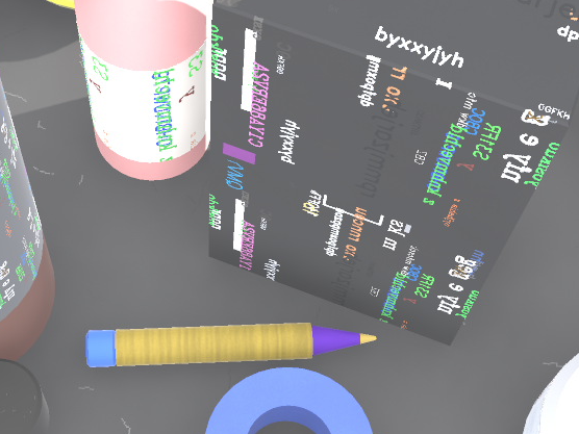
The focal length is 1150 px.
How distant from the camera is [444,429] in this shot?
43.7cm

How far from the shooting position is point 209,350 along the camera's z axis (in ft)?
1.418

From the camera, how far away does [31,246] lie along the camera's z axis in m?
0.396

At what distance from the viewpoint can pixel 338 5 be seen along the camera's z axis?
32.0cm

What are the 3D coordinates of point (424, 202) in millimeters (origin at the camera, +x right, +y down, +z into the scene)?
(43, -5, 367)

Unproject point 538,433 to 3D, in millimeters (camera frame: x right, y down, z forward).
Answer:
(88, 77, 408)

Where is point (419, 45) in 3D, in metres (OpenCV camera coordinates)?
(0.035, -0.047, 0.316)

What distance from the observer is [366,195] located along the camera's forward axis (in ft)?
1.234

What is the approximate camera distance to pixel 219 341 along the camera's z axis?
43.2cm

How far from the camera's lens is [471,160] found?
1.107ft

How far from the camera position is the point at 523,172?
0.333 meters

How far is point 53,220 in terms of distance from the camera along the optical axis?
0.466 metres
